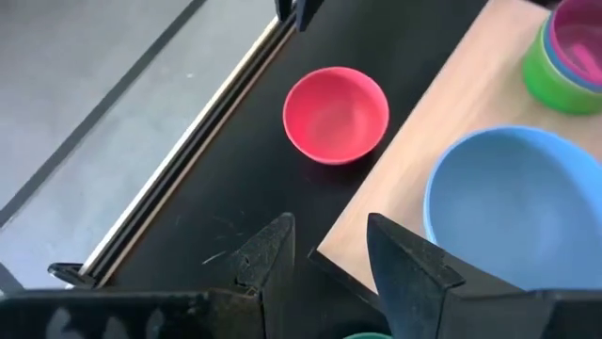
[INFO] fingertip-to-green bowl at pixel (x=544, y=76) lateral offset: right 237 millimeters
[INFO] the green bowl at pixel (x=544, y=76) up/down from approach axis (gripper frame): up 42 millimeters
[INFO] distance, fingertips to the blue-grey bowl at pixel (x=517, y=204): 265 millimeters
[INFO] end effector lateral offset to the red bowl at pixel (x=336, y=112): right 42 millimeters
[INFO] the red bowl at pixel (x=336, y=112) forward offset from fingertips along the gripper's axis: 410 millimeters
[INFO] the green bowl at pixel (x=544, y=76) offset from the gripper tips along pointing direction: 230 millimeters
